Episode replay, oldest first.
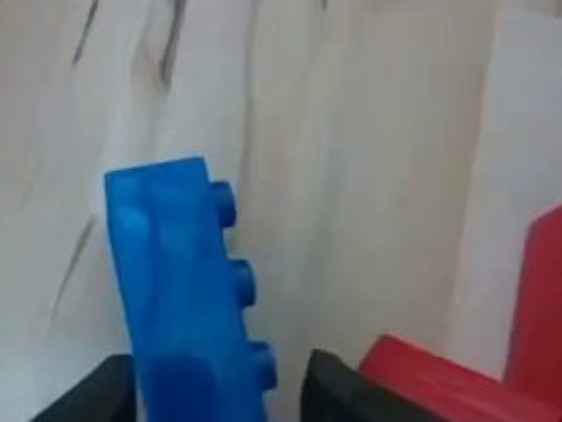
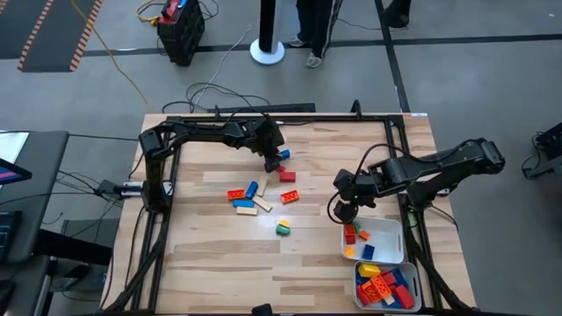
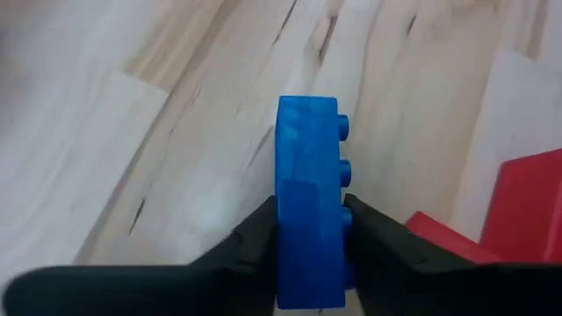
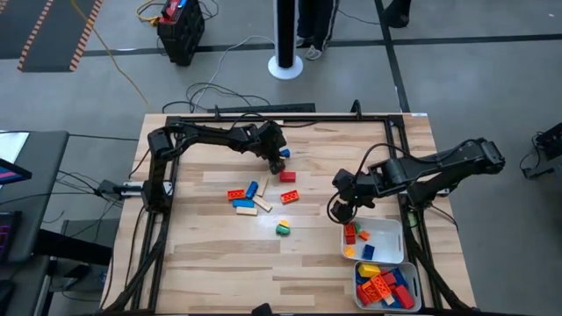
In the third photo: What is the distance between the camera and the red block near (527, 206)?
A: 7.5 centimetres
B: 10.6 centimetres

B

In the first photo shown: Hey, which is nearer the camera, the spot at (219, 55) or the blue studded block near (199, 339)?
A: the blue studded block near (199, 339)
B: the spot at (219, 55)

A

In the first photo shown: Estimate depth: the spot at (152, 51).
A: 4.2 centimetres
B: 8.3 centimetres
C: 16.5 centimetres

C

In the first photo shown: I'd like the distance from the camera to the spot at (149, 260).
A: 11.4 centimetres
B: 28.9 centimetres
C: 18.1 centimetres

A

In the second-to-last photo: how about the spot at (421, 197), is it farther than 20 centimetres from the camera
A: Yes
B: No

B

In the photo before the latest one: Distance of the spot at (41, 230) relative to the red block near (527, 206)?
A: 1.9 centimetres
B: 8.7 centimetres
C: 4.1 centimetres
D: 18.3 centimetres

D

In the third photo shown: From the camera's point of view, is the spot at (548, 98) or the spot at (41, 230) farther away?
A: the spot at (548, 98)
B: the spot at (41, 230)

A

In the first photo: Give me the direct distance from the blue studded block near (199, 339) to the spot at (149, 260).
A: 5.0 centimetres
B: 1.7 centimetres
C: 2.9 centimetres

B

